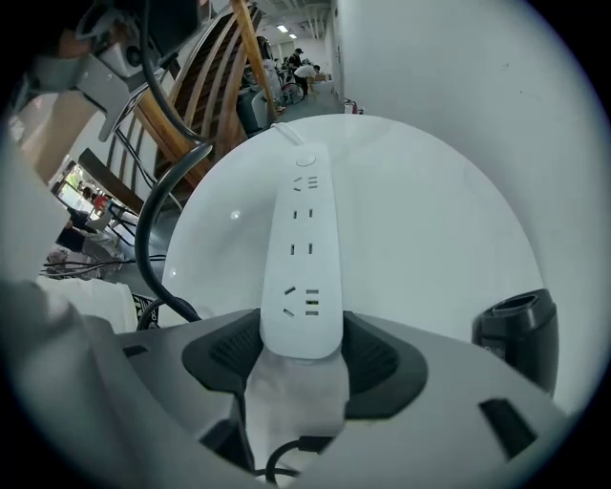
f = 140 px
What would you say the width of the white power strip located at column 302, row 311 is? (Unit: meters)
0.052
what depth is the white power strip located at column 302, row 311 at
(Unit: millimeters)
84
